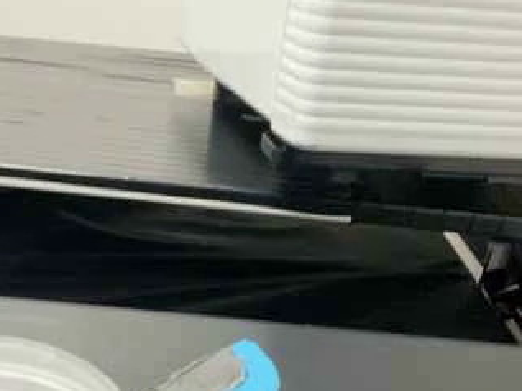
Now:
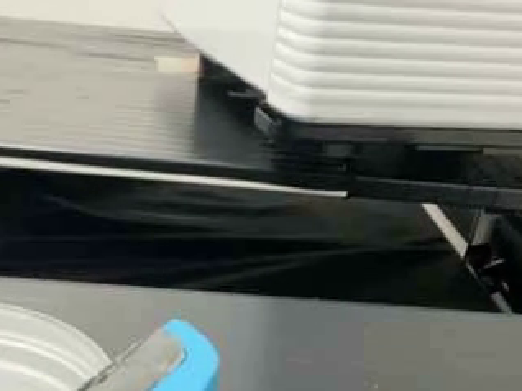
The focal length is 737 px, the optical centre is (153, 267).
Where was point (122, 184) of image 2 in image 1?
[139, 203]
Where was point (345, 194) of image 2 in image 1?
[349, 220]
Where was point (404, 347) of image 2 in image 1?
[393, 374]
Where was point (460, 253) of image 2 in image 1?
[475, 278]
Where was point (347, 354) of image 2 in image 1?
[336, 379]
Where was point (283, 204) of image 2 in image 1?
[298, 226]
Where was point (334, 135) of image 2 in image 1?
[337, 162]
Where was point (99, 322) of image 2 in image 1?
[97, 343]
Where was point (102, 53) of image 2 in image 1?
[121, 75]
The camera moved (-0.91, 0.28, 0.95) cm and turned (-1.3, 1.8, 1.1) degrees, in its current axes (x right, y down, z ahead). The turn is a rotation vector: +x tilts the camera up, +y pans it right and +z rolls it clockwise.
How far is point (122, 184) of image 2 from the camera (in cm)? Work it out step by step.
Match in image 1: (139, 203)
Lens distortion: small
Corrected for the turn = (139, 203) rotated by (1.3, -1.8, -1.1) degrees = (114, 187)
Parallax in x = 114 - 122 = -8 px, too small to triangulate
Depth by eye: about 90.6 cm
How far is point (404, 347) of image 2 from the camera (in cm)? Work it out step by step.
Match in image 1: (393, 374)
Lens distortion: small
Corrected for the turn = (393, 374) rotated by (1.3, -1.8, -1.1) degrees = (369, 352)
Parallax in x = 369 - 404 = -35 px
Pixels from centre = 369 - 153 = 216 px
Depth = (focal length * move right - pixels from centre * move ahead) / parallax = (737 * (-0.91) - 216 * 0.95) / (-35) = (-670.67 - 205.2) / (-35) = -875.87 / (-35) = 25.0 cm
